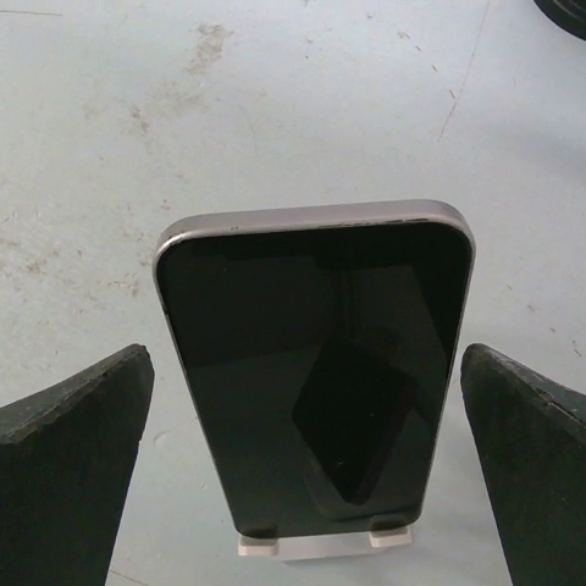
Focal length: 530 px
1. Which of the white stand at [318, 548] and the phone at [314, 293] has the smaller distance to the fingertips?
the phone
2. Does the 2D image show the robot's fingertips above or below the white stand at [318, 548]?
above
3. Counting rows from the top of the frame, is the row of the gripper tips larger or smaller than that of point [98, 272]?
larger
